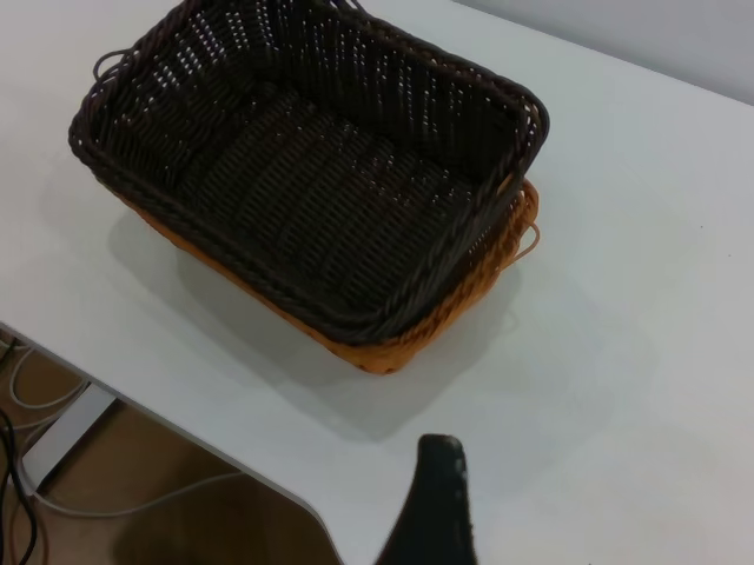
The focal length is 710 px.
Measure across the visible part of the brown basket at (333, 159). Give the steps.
Real size: about 30.7 cm
Edges: (149, 33), (489, 259)
Apparent size = sqrt((489 - 149)^2 + (259 - 33)^2) = 408 px
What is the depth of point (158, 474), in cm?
128.2
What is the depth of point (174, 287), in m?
0.584
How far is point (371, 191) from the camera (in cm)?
58.1
